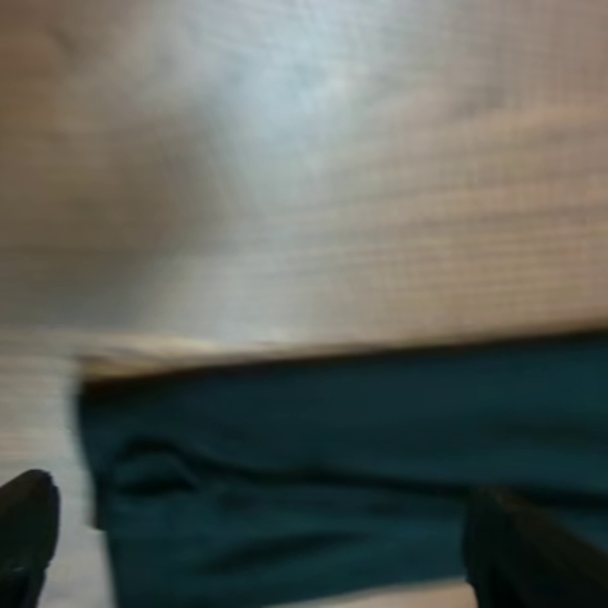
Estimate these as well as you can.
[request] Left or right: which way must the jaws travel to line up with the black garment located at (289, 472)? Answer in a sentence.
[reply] With respect to the fingers, the black garment located at (289, 472) is located on the right.
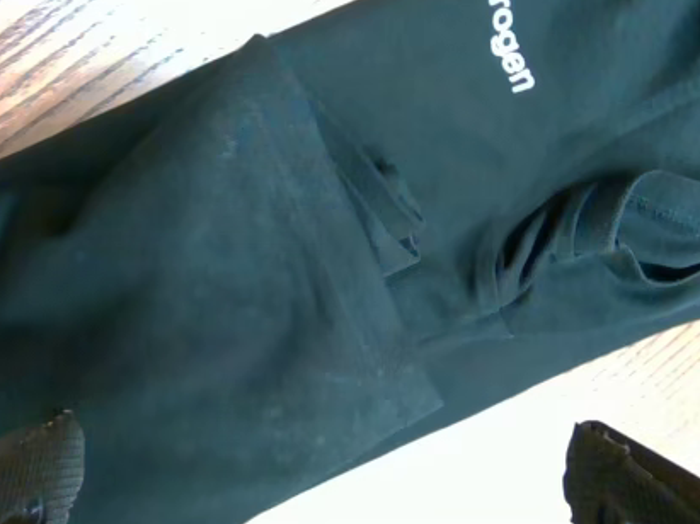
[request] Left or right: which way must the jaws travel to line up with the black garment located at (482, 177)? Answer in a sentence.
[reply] With respect to the fingers, the black garment located at (482, 177) is located on the right.
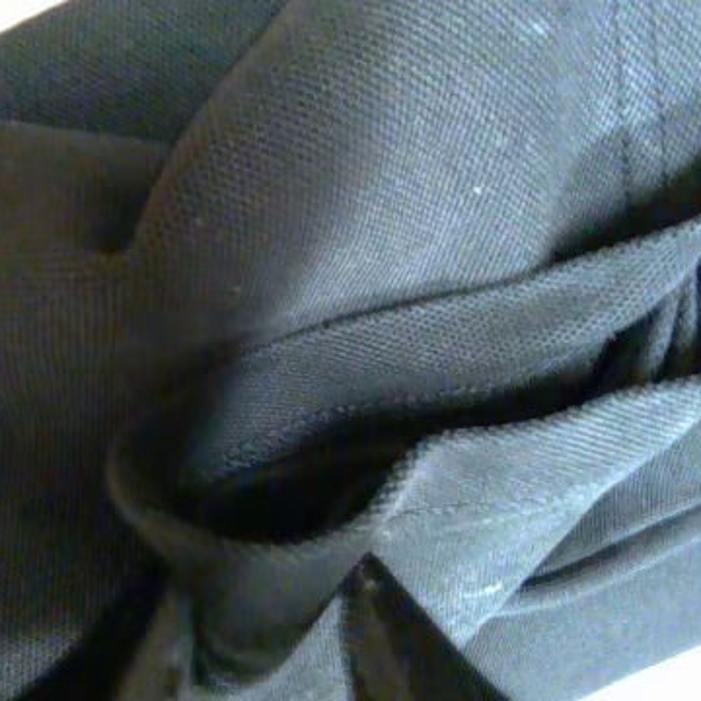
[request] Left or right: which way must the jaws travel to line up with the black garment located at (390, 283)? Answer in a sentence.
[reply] With respect to the fingers, the black garment located at (390, 283) is located on the right.
